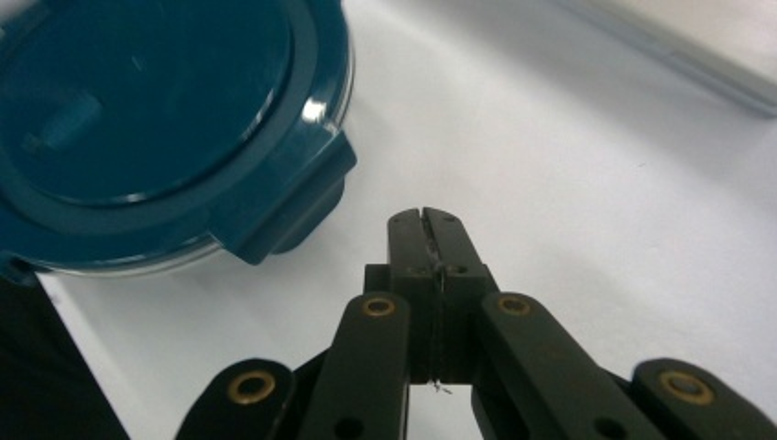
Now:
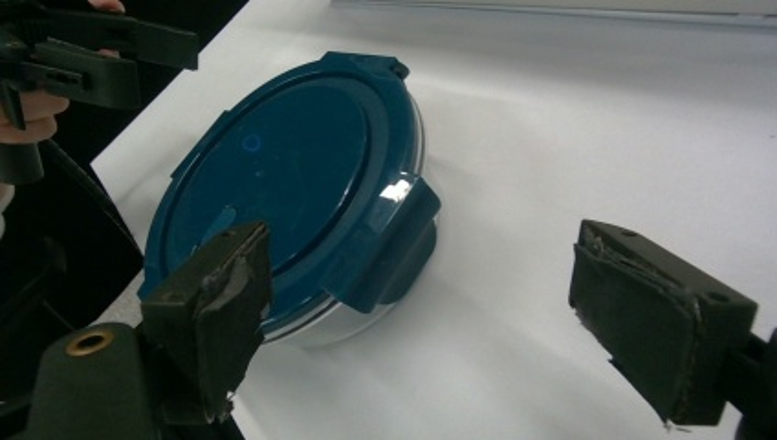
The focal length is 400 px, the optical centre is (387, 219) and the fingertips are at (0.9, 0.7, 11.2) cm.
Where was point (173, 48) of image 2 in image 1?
out of view
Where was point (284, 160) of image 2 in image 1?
[178, 51]
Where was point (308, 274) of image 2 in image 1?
[195, 211]
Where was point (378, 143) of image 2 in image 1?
[301, 71]
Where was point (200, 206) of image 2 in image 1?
[45, 77]
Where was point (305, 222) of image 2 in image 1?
[197, 144]
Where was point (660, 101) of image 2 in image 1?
[573, 102]
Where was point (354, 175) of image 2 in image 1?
[267, 101]
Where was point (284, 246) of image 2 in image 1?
[167, 167]
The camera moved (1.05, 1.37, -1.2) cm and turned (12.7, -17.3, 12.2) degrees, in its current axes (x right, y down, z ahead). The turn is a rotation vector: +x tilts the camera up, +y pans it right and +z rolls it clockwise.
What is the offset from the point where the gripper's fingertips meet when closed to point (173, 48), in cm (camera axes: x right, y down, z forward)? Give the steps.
Same point in image 1: out of view, so can't triangulate
Depth ≈ 25.6 cm
Right of the camera ≈ -13.9 cm
Down from the camera ≈ -11.1 cm
From the fingertips = (right, down, depth) − fingertips = (-13.9, -11.1, 25.6) − (0.9, 0.7, 11.2) = (-14.8, -11.8, 14.4) cm
If I closed now, would that point be between the fingertips? no
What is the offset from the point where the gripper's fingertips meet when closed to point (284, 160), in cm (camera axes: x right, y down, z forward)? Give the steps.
Same point in image 1: (178, 51)
Lens distortion: small
Without the rotation = (178, 51) rotated by (-12.7, 17.3, -12.2) degrees = (304, 188)
Parallax in y = 188 − 160 = 28 px
Pixels from centre = 188 − 219 = -31 px
Depth = (focal length × move down − pixels from centre × move ahead) / parallax = (400 × 1.37 − (-31) × (-1.2)) / 28 = (548 − 37.2) / 28 = 510.8 / 28 = 18.2 cm
Right of the camera = (x − centre x) × depth / focal length = (284 − 387) × 18.2 / 400 = -4.7 cm
Down from the camera = (y − centre y) × depth / focal length = (160 − 219) × 18.2 / 400 = -2.7 cm
From the fingertips = (right, down, depth) − fingertips = (-4.7, -2.7, 18.2) − (0.9, 0.7, 11.2) = (-5.6, -3.4, 7.0) cm
If I closed now, would that point be between the fingertips? no
